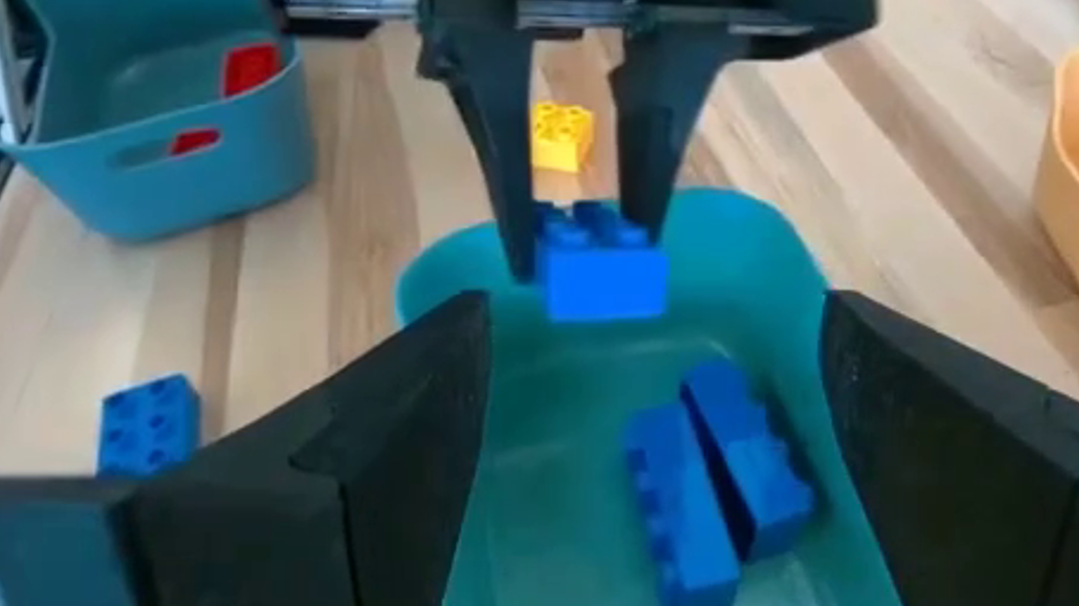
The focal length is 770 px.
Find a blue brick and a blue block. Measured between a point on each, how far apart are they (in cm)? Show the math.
Blue brick: pixel (761, 490), depth ≈ 25.6 cm
Blue block: pixel (688, 543), depth ≈ 24.3 cm
Gap in the image plane ≈ 2.9 cm
Depth gap = 25.6 - 24.3 = 1.3 cm
Total distance = √(gap in the image plane² + depth gap²) = √(2.9² + 1.3²) = 3.2 cm
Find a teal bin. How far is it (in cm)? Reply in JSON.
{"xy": [172, 143], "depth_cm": 35.9}
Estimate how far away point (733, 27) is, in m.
0.23
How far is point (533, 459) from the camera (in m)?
0.30
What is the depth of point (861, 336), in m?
0.09
